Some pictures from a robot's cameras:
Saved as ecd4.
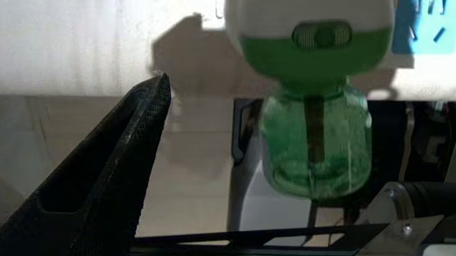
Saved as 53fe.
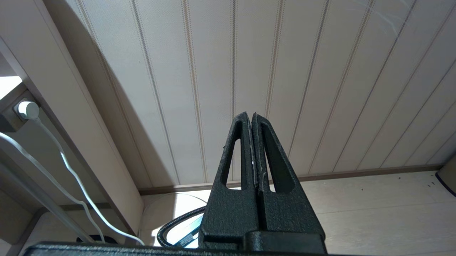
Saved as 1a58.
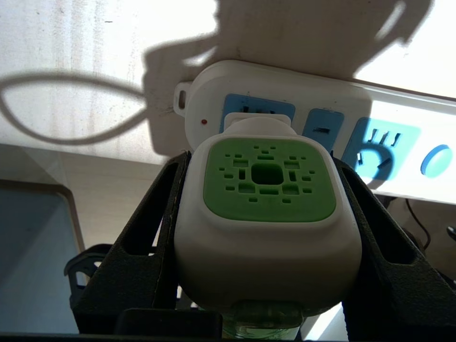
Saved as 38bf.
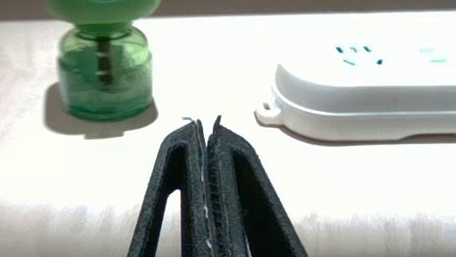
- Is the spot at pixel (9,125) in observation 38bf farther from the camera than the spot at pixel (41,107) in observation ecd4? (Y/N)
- N
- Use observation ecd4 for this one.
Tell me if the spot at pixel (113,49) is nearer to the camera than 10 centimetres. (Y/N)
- N
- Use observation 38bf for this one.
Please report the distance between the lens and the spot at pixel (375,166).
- Around 24 centimetres
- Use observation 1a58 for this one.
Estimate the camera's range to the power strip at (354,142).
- Around 16 centimetres
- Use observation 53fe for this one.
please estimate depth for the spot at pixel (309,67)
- Around 65 centimetres
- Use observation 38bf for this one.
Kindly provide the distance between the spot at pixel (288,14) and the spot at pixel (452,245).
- Around 22 centimetres
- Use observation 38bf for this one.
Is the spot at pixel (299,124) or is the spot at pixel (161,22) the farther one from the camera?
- The spot at pixel (161,22)
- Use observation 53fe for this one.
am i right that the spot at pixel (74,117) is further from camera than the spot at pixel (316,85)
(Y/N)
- N
